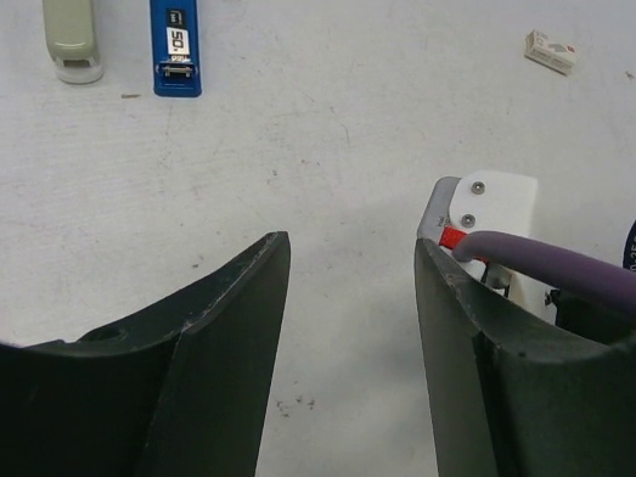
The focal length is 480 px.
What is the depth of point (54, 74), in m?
0.318
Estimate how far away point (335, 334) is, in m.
0.302
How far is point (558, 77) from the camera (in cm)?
50.3
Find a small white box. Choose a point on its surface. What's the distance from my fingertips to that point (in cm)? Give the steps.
Where the fingertips would meet: at (349, 248), depth ≈ 14.9 cm
Small white box: at (558, 56), depth ≈ 49.0 cm
Forward = object depth - fingertip depth = 49.0 - 14.9 = 34.1 cm
Right of the fingertips ≈ 20.4 cm
Down from the fingertips ≈ -15.7 cm
Total distance = √(forward² + right² + down²) = √(34.1² + 20.4² + (-15.7)²) = 42.7 cm
